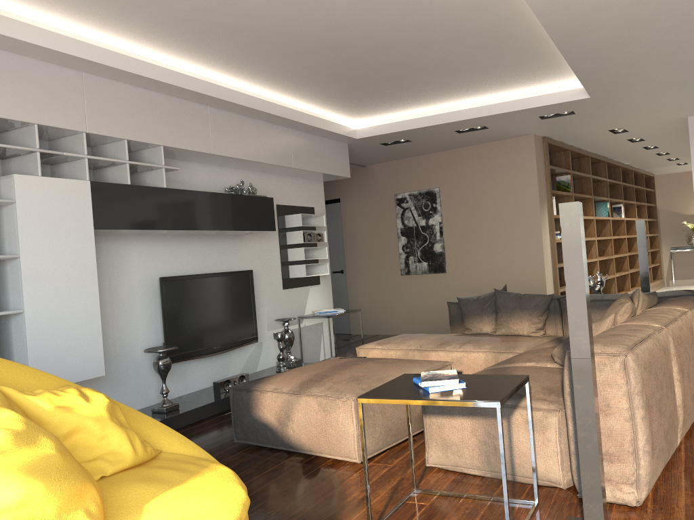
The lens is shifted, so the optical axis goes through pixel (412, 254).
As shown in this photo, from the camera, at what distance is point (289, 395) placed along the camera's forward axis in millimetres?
3489

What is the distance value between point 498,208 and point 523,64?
107 inches

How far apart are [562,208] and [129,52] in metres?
3.41

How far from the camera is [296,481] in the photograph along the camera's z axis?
3.09 meters

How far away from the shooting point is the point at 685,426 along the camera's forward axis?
315 cm

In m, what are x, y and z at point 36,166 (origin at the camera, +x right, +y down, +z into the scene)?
(-2.28, -0.53, 3.61)

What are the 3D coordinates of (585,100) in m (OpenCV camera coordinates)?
(1.69, -1.50, 5.82)

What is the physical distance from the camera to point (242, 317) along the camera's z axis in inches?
217

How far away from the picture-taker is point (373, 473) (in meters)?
3.11

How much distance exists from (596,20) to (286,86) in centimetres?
270

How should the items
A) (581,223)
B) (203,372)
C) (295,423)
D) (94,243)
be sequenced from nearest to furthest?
(581,223) < (295,423) < (94,243) < (203,372)

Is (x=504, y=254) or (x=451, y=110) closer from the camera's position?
(x=451, y=110)

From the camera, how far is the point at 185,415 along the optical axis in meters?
4.36

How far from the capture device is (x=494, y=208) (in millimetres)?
7679

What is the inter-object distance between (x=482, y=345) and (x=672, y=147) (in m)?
6.47

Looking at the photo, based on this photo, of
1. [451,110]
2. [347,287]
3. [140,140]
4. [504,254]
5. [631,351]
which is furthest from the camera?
[347,287]

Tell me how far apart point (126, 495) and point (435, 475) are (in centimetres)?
160

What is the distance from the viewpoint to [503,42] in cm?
456

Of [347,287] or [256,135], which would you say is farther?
[347,287]

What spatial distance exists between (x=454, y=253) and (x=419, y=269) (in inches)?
23.6

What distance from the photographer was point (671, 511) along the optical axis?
242 centimetres

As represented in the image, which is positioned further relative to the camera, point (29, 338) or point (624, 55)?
point (624, 55)

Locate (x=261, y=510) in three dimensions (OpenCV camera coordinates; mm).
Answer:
(-701, 1185, 2755)
